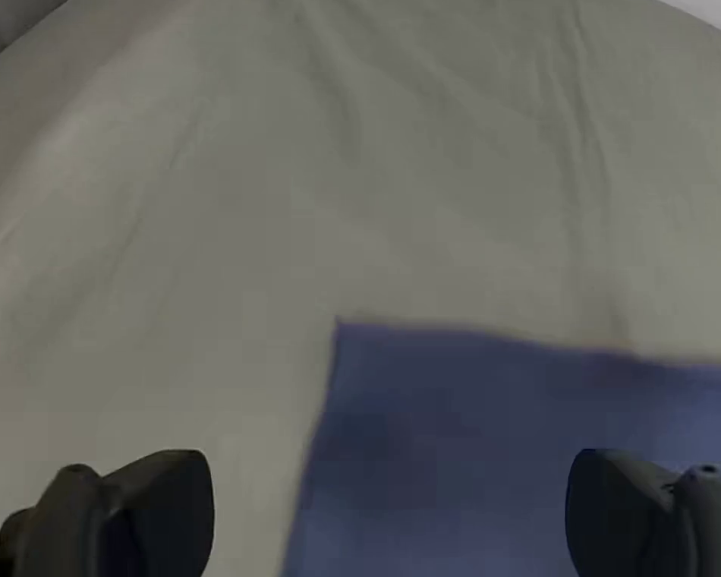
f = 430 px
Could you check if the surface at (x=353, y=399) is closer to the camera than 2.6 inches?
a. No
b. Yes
a. No

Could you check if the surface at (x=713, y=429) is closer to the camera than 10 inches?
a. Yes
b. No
a. Yes

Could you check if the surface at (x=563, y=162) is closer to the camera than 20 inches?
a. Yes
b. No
a. Yes

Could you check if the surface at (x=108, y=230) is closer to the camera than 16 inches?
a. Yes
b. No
a. Yes

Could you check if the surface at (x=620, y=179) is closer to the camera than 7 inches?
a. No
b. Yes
a. No

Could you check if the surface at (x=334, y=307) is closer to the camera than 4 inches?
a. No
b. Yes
a. No

